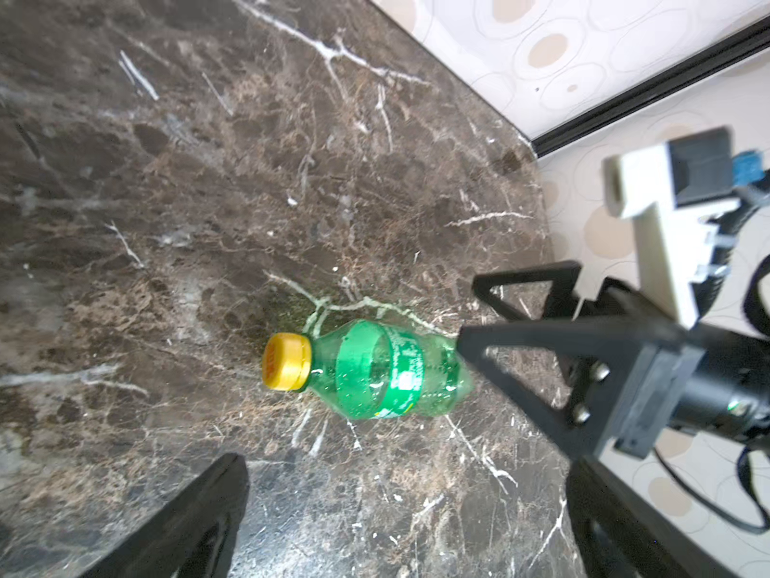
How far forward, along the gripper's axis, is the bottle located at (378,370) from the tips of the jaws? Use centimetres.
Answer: 7.8 centimeters
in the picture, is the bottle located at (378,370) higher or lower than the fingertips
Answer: higher
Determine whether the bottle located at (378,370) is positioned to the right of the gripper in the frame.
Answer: no
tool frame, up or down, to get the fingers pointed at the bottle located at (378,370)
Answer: down
